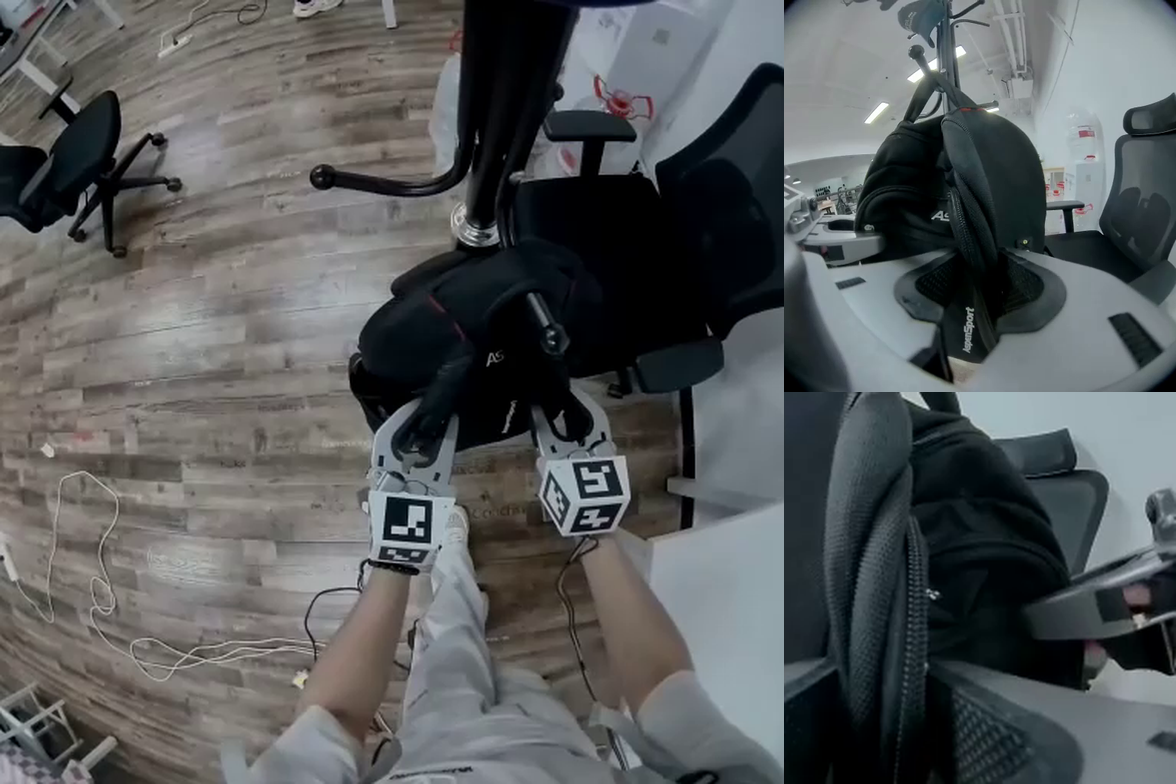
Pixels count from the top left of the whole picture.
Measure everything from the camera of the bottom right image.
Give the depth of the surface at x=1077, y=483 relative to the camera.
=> Approx. 83.4 centimeters.
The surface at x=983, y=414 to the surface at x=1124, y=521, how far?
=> Approx. 69.8 centimeters.
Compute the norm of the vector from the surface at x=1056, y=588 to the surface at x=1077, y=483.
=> Approx. 74.4 centimeters.
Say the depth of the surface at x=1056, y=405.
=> Approx. 88.3 centimeters.
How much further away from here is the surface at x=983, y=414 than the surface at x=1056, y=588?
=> Approx. 84.3 centimeters.
